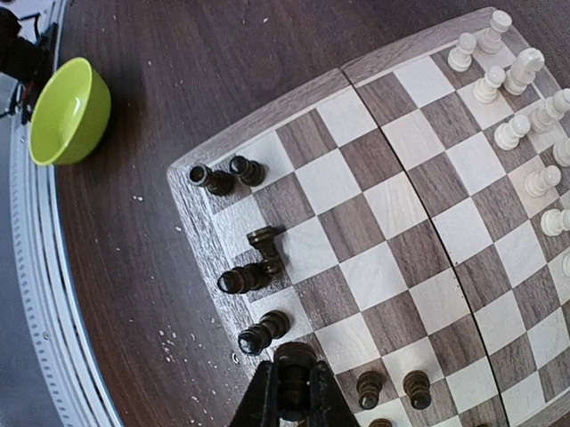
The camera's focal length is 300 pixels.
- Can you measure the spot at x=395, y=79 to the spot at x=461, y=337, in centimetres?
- Roughly 16 cm in a straight line.
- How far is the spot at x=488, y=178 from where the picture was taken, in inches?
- The camera is 6 in from the spot at x=488, y=178.
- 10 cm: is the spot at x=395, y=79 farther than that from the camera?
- yes
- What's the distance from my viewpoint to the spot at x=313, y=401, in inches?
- Estimated at 3 in.
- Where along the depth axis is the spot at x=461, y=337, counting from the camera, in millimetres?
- I'd estimate 144 mm.
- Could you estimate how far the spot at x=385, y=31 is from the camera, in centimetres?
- Somewhere near 20 cm.
